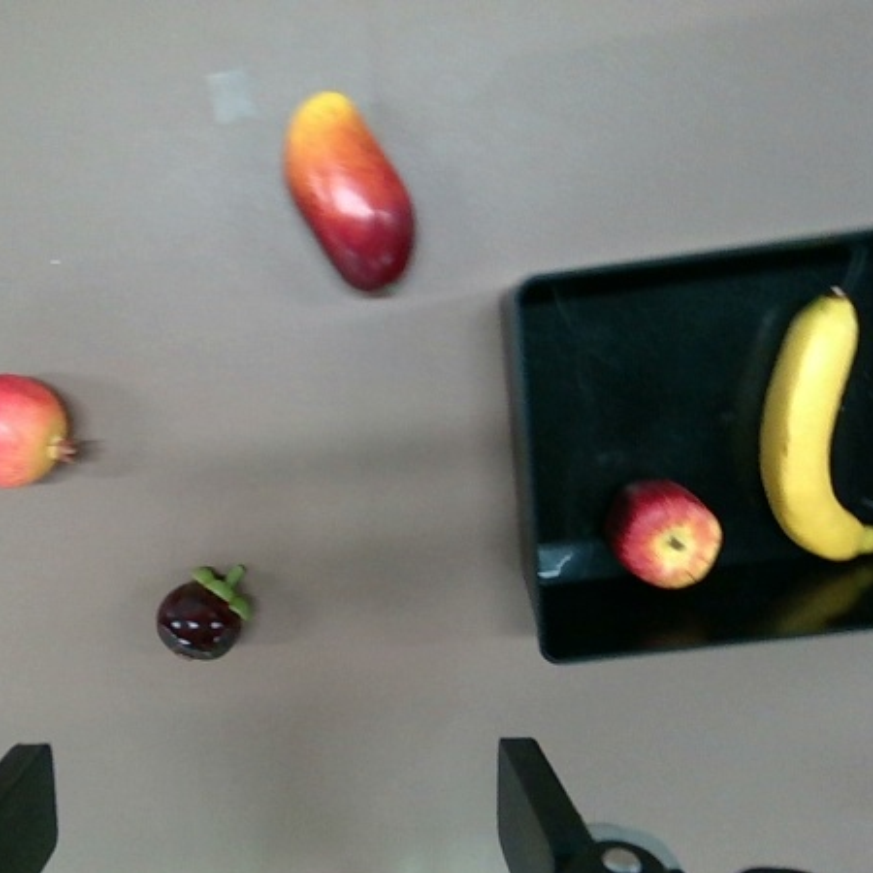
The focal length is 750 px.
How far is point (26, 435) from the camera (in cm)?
49.1
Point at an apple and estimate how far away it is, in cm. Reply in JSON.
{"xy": [664, 534], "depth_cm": 48.8}
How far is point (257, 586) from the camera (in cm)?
57.3
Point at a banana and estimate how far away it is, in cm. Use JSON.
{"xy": [819, 344], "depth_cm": 47.8}
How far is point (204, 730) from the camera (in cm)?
61.0
